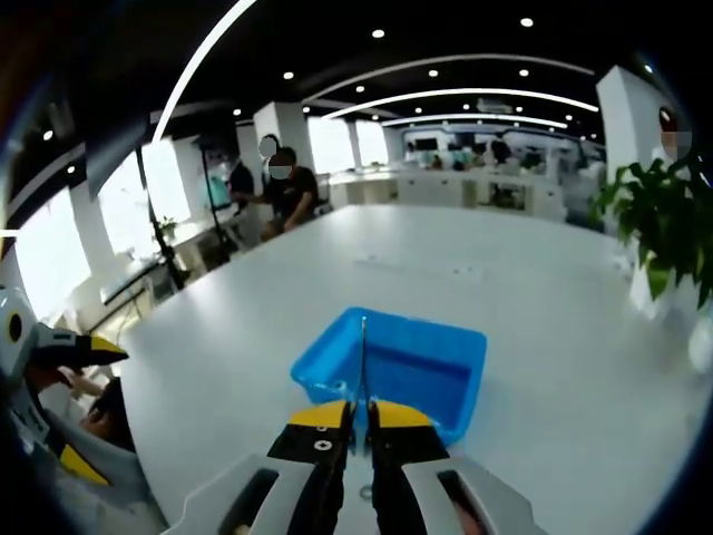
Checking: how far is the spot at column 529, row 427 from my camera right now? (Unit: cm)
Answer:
Measured from the camera, the spot at column 529, row 427 is 15.7 cm away.
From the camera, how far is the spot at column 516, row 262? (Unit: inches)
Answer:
The z-distance from the camera to the spot at column 516, row 262 is 17.3 in.
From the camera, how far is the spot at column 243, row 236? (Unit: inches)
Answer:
The z-distance from the camera to the spot at column 243, row 236 is 81.2 in.
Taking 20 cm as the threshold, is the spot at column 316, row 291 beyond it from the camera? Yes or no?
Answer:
Yes
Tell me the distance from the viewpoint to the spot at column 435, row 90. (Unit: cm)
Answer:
The camera is separated from the spot at column 435, row 90 by 313.1 cm.
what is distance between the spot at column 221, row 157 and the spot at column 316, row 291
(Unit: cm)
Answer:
A straight line from the spot at column 221, row 157 to the spot at column 316, row 291 would be 171.5 cm long.
